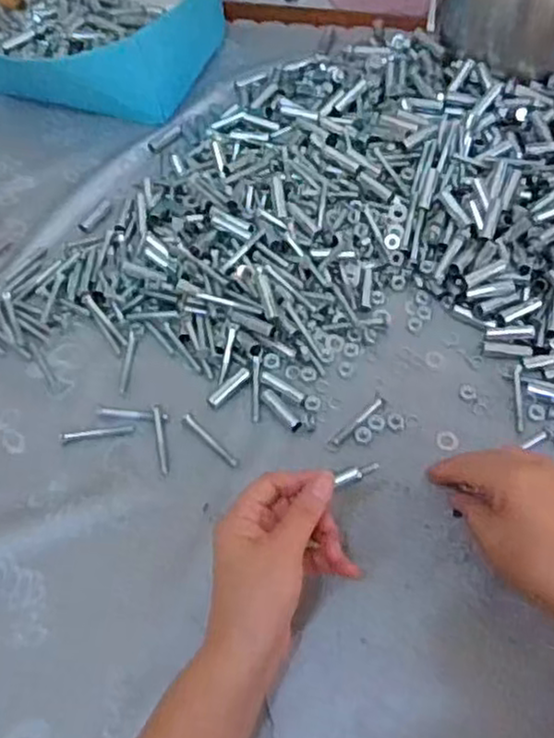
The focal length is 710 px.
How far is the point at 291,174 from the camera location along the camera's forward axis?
2.121ft

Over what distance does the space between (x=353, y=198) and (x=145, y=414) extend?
0.265 meters

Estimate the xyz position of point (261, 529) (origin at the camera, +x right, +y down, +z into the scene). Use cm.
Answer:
(-0.9, 9.7, 42.7)

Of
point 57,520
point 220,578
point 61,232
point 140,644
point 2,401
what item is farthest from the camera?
point 61,232

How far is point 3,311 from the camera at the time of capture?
0.614 meters

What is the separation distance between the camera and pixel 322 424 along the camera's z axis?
21.58 inches

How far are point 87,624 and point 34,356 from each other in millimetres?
230

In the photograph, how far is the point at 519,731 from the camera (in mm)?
425

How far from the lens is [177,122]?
756 mm

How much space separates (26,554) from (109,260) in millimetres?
263

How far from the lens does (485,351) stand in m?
0.576

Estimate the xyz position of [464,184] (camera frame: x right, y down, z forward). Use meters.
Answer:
(0.168, -0.165, 0.629)

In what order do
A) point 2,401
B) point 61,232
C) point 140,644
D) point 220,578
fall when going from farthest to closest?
point 61,232 → point 2,401 → point 140,644 → point 220,578

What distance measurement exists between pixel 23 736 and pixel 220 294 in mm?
347

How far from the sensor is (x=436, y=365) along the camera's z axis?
0.576 m

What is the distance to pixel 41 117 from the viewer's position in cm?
78.1

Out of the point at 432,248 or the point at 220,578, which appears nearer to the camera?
the point at 220,578

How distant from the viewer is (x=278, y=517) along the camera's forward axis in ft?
1.455

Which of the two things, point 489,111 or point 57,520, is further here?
point 489,111

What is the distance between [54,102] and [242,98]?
20.6 cm

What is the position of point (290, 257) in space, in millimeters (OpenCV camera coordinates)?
(12, -95, 608)

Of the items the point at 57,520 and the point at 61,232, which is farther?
the point at 61,232

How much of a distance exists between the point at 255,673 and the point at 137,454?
0.665 ft
